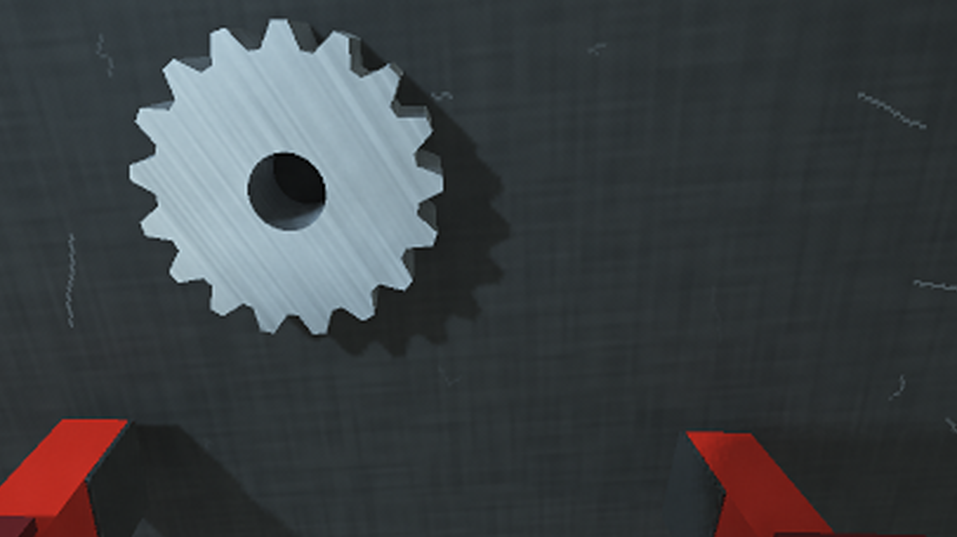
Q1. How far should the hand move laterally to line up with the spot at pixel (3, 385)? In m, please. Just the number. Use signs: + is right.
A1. -0.08

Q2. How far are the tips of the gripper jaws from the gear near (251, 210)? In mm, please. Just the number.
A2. 62

